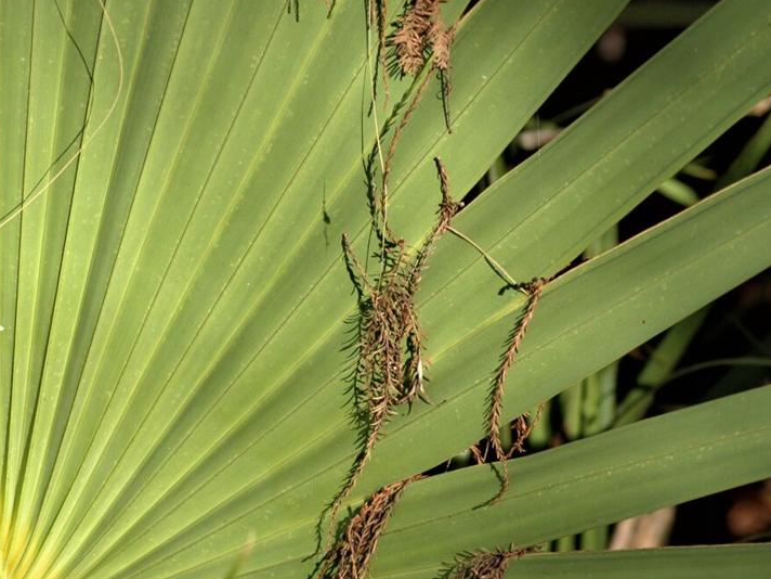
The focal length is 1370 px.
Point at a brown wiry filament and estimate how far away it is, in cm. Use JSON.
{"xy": [499, 394], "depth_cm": 54.8}
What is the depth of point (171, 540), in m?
0.576
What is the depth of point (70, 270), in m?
0.563
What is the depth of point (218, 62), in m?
0.545
